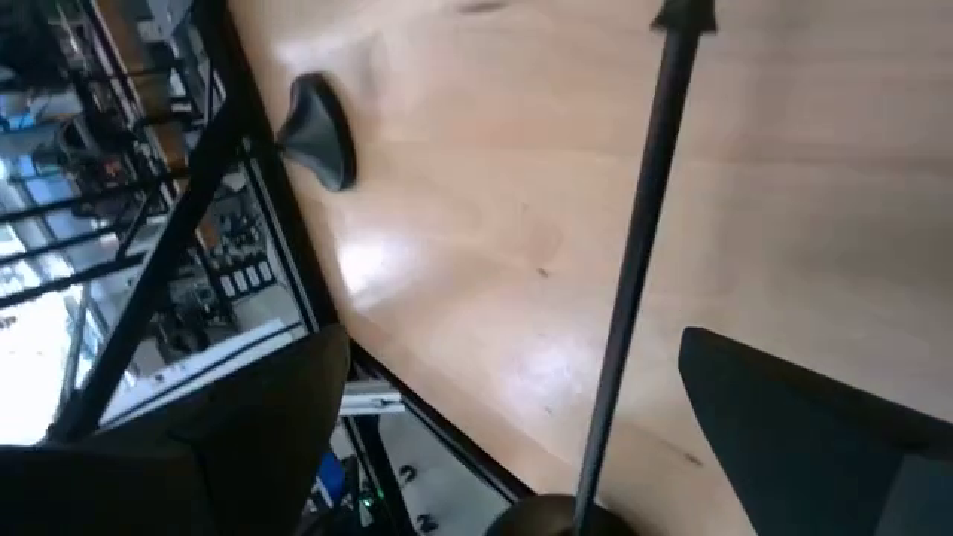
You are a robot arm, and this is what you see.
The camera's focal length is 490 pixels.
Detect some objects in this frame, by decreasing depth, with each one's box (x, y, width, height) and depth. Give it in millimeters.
black rod: [134, 110, 63, 21], 1423 mm
black metal frame: [48, 0, 485, 536], 375 mm
black rod: [48, 101, 193, 341], 372 mm
black rod: [351, 341, 184, 162], 297 mm

